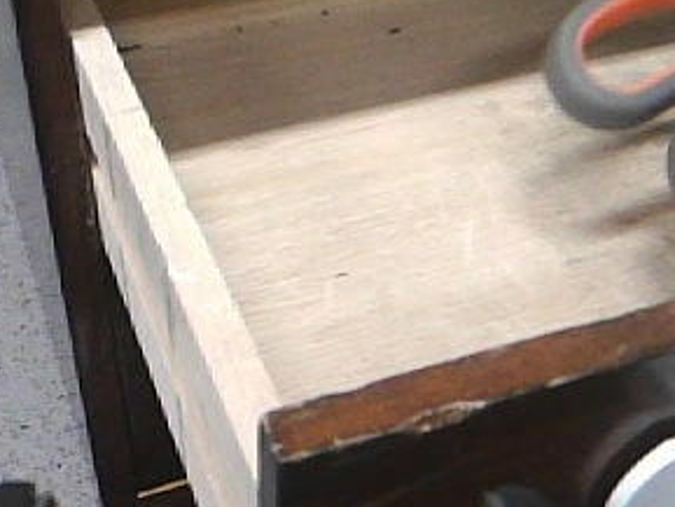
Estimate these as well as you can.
Query: what is distance of pixel x=82, y=335 to the camera
In inches, please. A rough figure will do.
Result: About 13 inches
Query: How far does pixel x=536, y=482 lie from the point of view of this shot? In inches, please. A rough figure will do.
Result: About 7 inches
Query: Less than 27 inches between the lens and pixel x=529, y=122?
Result: Yes
Query: Of the two, pixel x=141, y=68 and pixel x=26, y=253, which one is farther back?
Result: Pixel x=26, y=253
Query: What is the distance between the camera and pixel x=421, y=10? In inches, please. A rough figure will do.
Result: About 15 inches
Query: how far is it pixel x=141, y=68 to pixel x=26, y=253
In inches, please. A rough figure will do.
Result: About 7 inches
Query: Find the distance between pixel x=269, y=195 and the camera. In inches, please. A rough figure will do.
Result: About 13 inches
Query: From pixel x=529, y=122, how far is pixel x=269, y=195? In inches, please. A rough figure will do.
Result: About 3 inches
